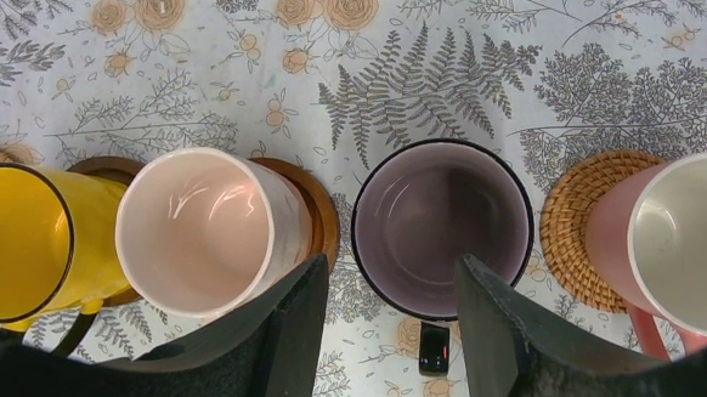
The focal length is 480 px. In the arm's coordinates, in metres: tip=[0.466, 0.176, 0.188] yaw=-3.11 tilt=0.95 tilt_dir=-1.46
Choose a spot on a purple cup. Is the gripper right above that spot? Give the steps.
Purple cup: pixel (440, 220)
Spot straight below the gripper: (422, 253)
Offset right in the picture ≈ 0.012 m
Offset up in the picture ≈ 0.022 m
Picture right, in the arm's axes = (cos(yaw), sin(yaw)) = (cos(-3.11), sin(-3.11)) = (-1.000, -0.032)
Picture up, in the arm's axes = (-sin(yaw), cos(yaw)) = (0.032, -1.000)
Move = offset right × picture right + offset up × picture up = 0.012 × (-1.000, -0.032) + 0.022 × (0.032, -1.000) = (-0.011, -0.022) m
Target = tip + move = (0.466, 0.176) + (-0.011, -0.022) = (0.455, 0.154) m
Distance to move = √((-0.011)² + (-0.022)²) = 0.025 m
Lined up (within 0.02 m)? 0.025 ≥ 0.02, so no
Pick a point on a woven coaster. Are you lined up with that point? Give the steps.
Woven coaster: pixel (571, 228)
Spot straight below the gripper: (422, 253)
Offset right in the picture ≈ 0.098 m
Offset up in the picture ≈ 0.016 m
Picture right, in the arm's axes = (cos(yaw), sin(yaw)) = (cos(-3.11), sin(-3.11)) = (-1.000, -0.032)
Picture up, in the arm's axes = (-sin(yaw), cos(yaw)) = (0.032, -1.000)
Move = offset right × picture right + offset up × picture up = 0.098 × (-1.000, -0.032) + 0.016 × (0.032, -1.000) = (-0.097, -0.019) m
Target = tip + move = (0.466, 0.176) + (-0.097, -0.019) = (0.369, 0.157) m
Distance to move = √((-0.097)² + (-0.019)²) = 0.099 m
Lined up (within 0.02 m)? 0.099 ≥ 0.02, so no
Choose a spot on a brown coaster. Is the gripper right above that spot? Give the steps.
Brown coaster: pixel (318, 208)
Spot straight below the gripper: (422, 253)
Offset right in the picture ≈ -0.070 m
Offset up in the picture ≈ 0.030 m
Picture right, in the arm's axes = (cos(yaw), sin(yaw)) = (cos(-3.11), sin(-3.11)) = (-1.000, -0.032)
Picture up, in the arm's axes = (-sin(yaw), cos(yaw)) = (0.032, -1.000)
Move = offset right × picture right + offset up × picture up = -0.070 × (-1.000, -0.032) + 0.030 × (0.032, -1.000) = (0.071, -0.028) m
Target = tip + move = (0.466, 0.176) + (0.071, -0.028) = (0.537, 0.148) m
Distance to move = √(0.071² + (-0.028)²) = 0.076 m
Lined up (within 0.02 m)? 0.076 ≥ 0.02, so no
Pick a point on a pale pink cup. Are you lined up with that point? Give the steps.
Pale pink cup: pixel (201, 228)
Spot straight below the gripper: (422, 253)
Offset right in the picture ≈ -0.149 m
Offset up in the picture ≈ 0.017 m
Picture right, in the arm's axes = (cos(yaw), sin(yaw)) = (cos(-3.11), sin(-3.11)) = (-1.000, -0.032)
Picture up, in the arm's axes = (-sin(yaw), cos(yaw)) = (0.032, -1.000)
Move = offset right × picture right + offset up × picture up = -0.149 × (-1.000, -0.032) + 0.017 × (0.032, -1.000) = (0.150, -0.012) m
Target = tip + move = (0.466, 0.176) + (0.150, -0.012) = (0.616, 0.164) m
Distance to move = √(0.150² + (-0.012)²) = 0.150 m
Lined up (within 0.02 m)? 0.150 ≥ 0.02, so no
